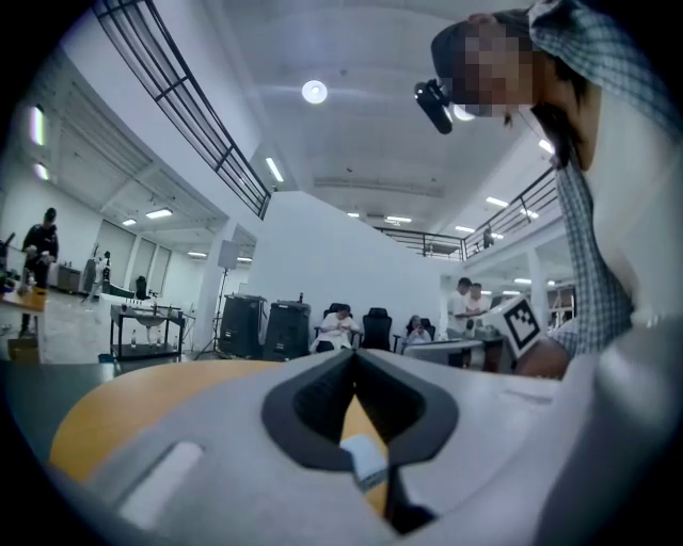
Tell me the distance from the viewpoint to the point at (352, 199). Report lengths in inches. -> 217.7 in
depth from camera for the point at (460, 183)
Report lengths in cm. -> 382.1 cm
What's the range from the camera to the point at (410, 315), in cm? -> 256.5 cm
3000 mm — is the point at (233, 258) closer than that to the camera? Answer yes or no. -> yes
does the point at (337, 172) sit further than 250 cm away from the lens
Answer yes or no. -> yes
